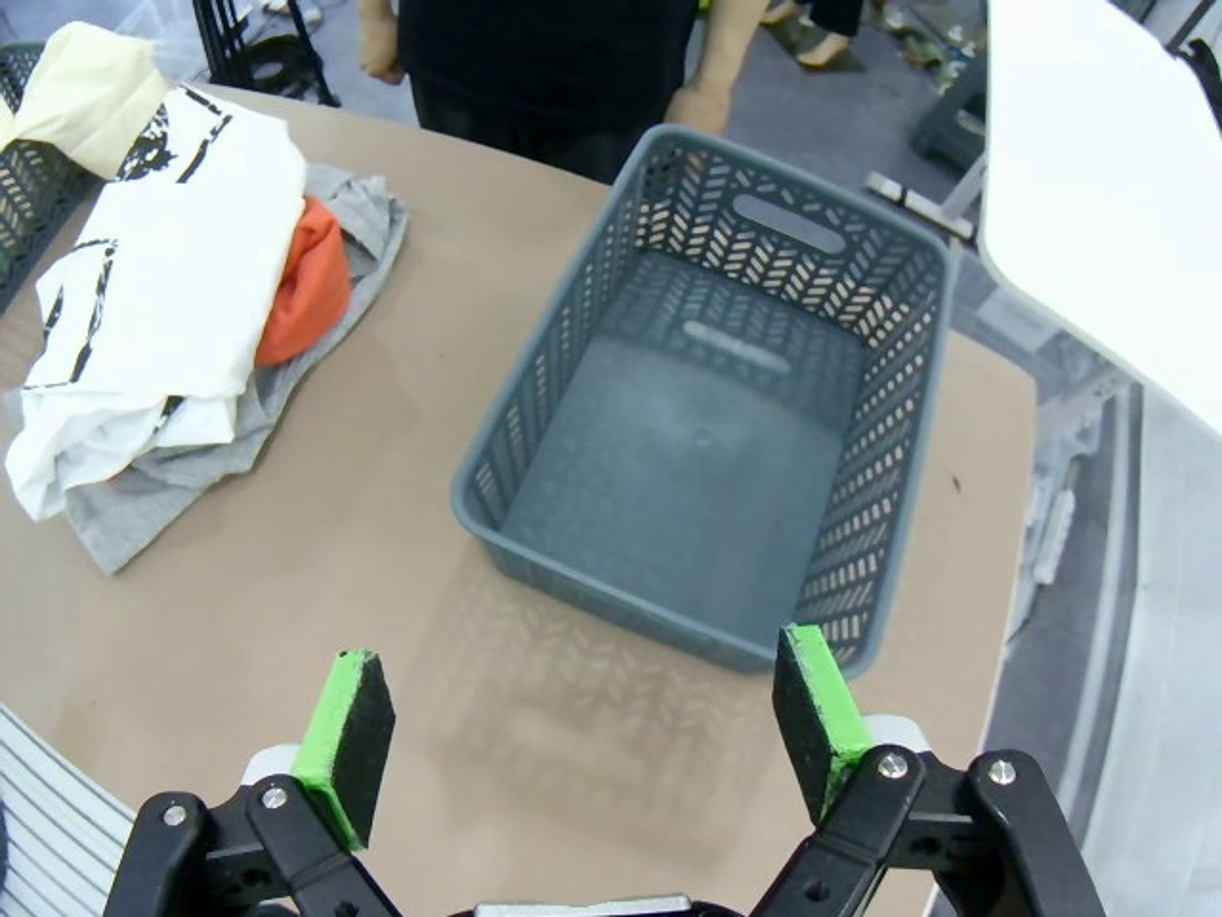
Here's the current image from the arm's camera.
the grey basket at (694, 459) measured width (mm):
222
